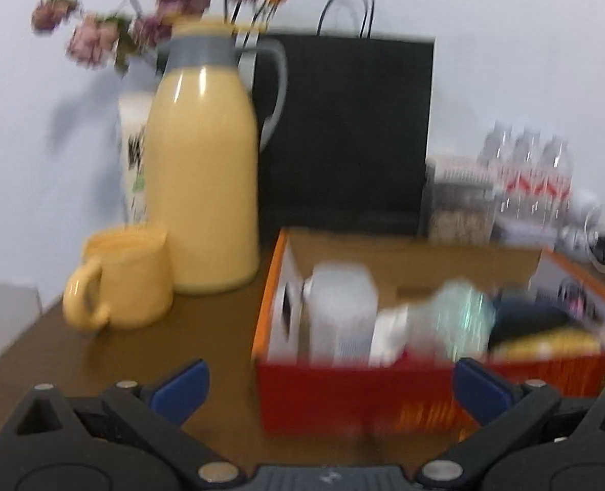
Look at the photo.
Question: How much distance lies between the white bottle at (341, 315) and the brown bench at (95, 361), point to point?
Answer: I'd say 8.9 inches.

Question: Could you check which is nearer to the camera, the white bottle at (341, 315) or the brown bench at (95, 361)?
Answer: The white bottle, by the look of it.

Question: Ranking the black paper bag at (351, 131) and the red box at (387, 397) by distance from the camera, which comes out farther?
Answer: The black paper bag is farther.

Question: Which is nearer in depth, the point at (482, 267) or the yellow mug at (123, 276)?
Answer: It looks like the yellow mug at (123, 276) is nearer.

Question: How far does the red box at (387, 397) sit from the yellow mug at (123, 276)?
Answer: That's roughly 10.3 inches.

Question: Measure the tall yellow jug at (202, 172) to the black paper bag at (351, 131), straight line.
Answer: They're about 8.9 inches apart.

